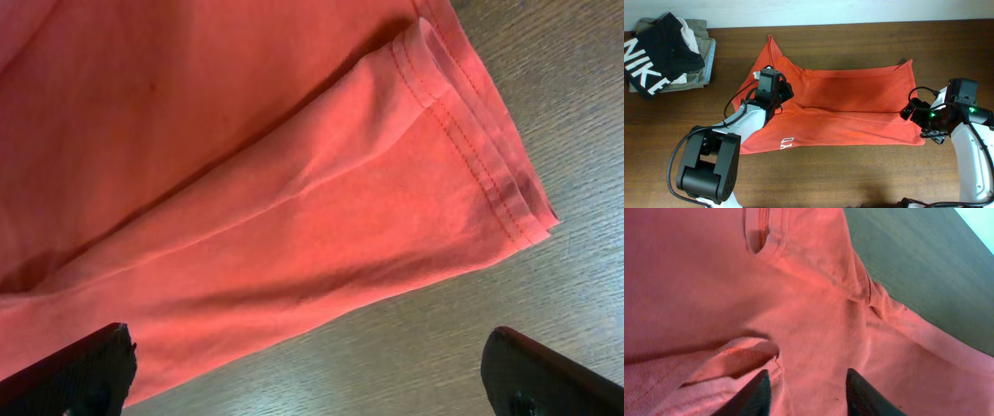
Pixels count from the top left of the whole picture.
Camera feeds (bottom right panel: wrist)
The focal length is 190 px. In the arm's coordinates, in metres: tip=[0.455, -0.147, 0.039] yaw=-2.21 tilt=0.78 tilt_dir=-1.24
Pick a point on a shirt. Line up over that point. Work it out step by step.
Shirt: at (814, 317)
Spot straight below the gripper: (774, 367)
Error right in the picture ≈ 0.035 m
Error up in the picture ≈ 0.041 m
Picture right, in the arm's axes = (cos(yaw), sin(yaw)) = (cos(-2.21), sin(-2.21)) = (-0.597, -0.803)
Picture up, in the arm's axes = (-sin(yaw), cos(yaw)) = (0.803, -0.597)
Move = error right × picture right + error up × picture up = 0.035 × (-0.597, -0.803) + 0.041 × (0.803, -0.597) = (0.012, -0.053) m
New position = tip + move = (0.455, -0.147) + (0.012, -0.053) = (0.467, -0.200) m
Length of the move = √(0.012² + (-0.053)²) = 0.054 m
Lined up to begin with (within 0.02 m)? 0.054 ≥ 0.02, so no
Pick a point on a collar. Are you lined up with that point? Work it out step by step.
Collar: at (760, 231)
Spot straight below the gripper: (774, 367)
Error right in the picture ≈ -0.018 m
Error up in the picture ≈ 0.104 m
Picture right, in the arm's axes = (cos(yaw), sin(yaw)) = (cos(-2.21), sin(-2.21)) = (-0.597, -0.803)
Picture up, in the arm's axes = (-sin(yaw), cos(yaw)) = (0.803, -0.597)
Move = error right × picture right + error up × picture up = -0.018 × (-0.597, -0.803) + 0.104 × (0.803, -0.597) = (0.094, -0.048) m
New position = tip + move = (0.455, -0.147) + (0.094, -0.048) = (0.549, -0.195) m
Length of the move = √(0.094² + (-0.048)²) = 0.106 m
Lined up (within 0.02 m)? 0.106 ≥ 0.02, so no
